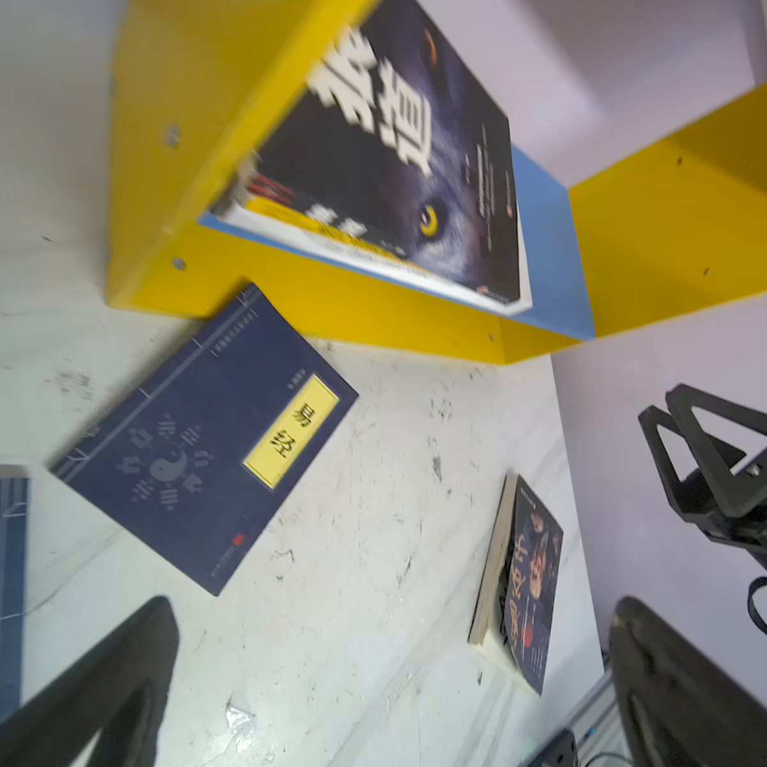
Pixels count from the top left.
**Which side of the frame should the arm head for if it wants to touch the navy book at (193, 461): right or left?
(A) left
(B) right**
A

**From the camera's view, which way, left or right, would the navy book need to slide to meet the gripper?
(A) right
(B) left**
A

